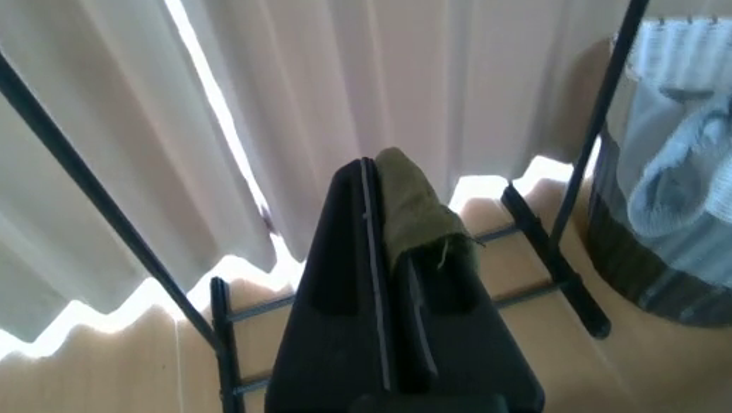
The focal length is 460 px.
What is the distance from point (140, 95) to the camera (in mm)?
668

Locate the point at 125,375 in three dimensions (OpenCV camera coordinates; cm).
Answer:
(-52.3, 36.6, 97.1)

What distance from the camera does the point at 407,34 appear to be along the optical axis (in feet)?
2.357

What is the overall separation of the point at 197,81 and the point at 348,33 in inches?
9.28

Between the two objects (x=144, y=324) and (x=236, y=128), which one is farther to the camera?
(x=144, y=324)

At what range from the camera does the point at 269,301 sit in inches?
40.59

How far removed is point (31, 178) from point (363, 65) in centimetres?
57.1

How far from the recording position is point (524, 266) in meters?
1.030

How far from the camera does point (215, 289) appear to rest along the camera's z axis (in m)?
1.057

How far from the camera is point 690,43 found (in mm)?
803

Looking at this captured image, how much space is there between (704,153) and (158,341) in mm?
1046

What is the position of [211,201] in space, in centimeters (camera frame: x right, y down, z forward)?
(-30.0, -1.1, 87.1)

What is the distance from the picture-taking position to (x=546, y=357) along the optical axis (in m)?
0.913

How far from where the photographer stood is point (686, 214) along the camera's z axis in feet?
2.075

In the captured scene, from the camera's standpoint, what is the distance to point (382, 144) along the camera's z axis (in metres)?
0.903

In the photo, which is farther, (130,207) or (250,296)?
(250,296)

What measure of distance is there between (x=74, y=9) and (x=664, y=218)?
837 mm

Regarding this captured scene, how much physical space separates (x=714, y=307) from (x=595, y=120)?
432 mm

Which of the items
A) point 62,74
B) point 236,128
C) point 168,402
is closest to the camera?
point 62,74

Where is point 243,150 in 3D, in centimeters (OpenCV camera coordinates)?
(-20.9, -9.7, 77.1)

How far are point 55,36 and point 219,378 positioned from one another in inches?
26.88

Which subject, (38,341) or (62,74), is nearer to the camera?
(62,74)

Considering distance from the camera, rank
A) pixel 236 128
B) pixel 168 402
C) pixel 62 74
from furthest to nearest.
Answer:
pixel 168 402
pixel 236 128
pixel 62 74
